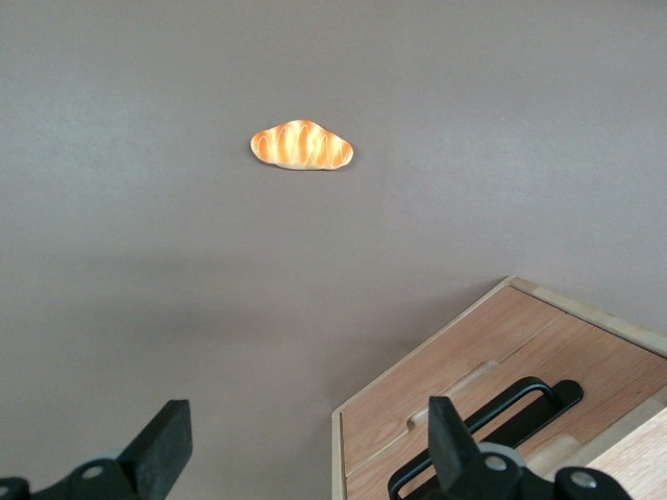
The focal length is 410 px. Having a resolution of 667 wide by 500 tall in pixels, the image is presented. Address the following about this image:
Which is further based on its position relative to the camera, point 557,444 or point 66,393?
point 66,393

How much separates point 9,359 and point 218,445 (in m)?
0.327

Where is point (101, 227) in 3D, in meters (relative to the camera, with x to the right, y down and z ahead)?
(-0.327, -0.039, 0.560)

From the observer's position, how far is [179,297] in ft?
1.903

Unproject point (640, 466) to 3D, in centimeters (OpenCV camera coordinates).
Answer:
(21.7, 15.0, 28.8)

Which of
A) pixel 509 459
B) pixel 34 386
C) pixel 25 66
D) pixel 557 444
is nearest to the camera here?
pixel 509 459

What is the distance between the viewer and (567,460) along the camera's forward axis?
0.981 ft

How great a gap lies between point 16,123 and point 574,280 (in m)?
0.811

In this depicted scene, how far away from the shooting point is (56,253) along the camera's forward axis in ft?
1.847

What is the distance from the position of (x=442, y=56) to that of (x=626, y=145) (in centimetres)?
29.1

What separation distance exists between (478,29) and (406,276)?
1.147 ft

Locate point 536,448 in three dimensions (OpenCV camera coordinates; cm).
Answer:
(16.2, 15.7, 32.6)

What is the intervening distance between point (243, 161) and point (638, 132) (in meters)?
0.554

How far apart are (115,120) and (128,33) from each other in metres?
0.114

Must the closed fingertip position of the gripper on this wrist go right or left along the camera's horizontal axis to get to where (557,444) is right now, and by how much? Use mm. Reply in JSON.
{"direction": "right", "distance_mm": 186}

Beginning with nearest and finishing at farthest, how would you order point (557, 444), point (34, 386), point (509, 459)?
point (509, 459)
point (557, 444)
point (34, 386)

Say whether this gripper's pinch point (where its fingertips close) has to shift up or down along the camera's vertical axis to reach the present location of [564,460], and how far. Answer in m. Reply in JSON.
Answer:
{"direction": "down", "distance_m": 0.102}

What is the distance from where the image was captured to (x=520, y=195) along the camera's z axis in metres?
0.572

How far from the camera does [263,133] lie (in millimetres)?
537

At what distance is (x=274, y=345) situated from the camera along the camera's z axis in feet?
1.956

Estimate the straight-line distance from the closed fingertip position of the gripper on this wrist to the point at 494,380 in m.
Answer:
0.321

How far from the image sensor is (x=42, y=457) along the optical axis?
2.016 ft

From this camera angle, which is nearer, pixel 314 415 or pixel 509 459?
pixel 509 459

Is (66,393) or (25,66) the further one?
(66,393)

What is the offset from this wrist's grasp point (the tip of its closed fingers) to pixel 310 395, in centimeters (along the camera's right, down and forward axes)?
(-2.8, 15.9, 44.7)

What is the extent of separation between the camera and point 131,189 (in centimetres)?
55.4

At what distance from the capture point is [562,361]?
38.4 cm
